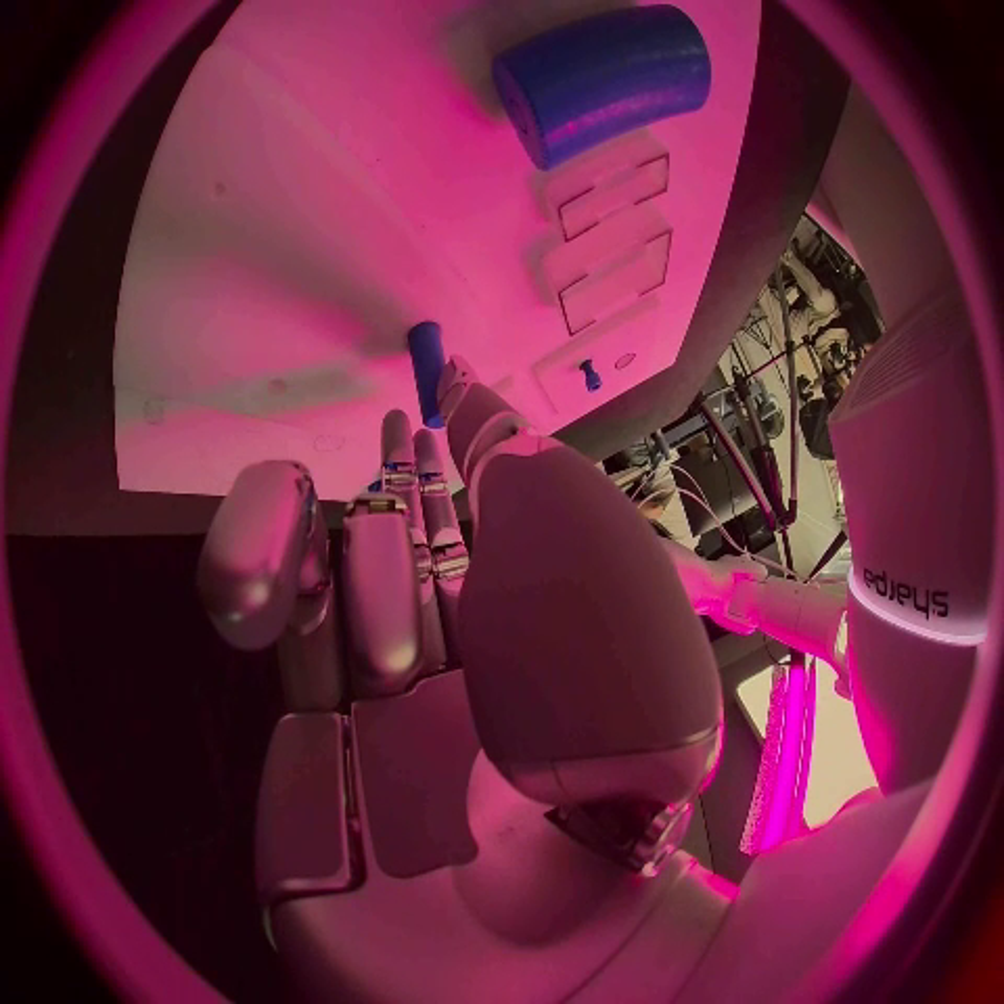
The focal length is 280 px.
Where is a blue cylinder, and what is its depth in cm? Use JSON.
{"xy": [423, 339], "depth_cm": 11.8}
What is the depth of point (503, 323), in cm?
15.5
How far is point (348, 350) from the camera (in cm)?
12.0
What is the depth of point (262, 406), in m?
0.116
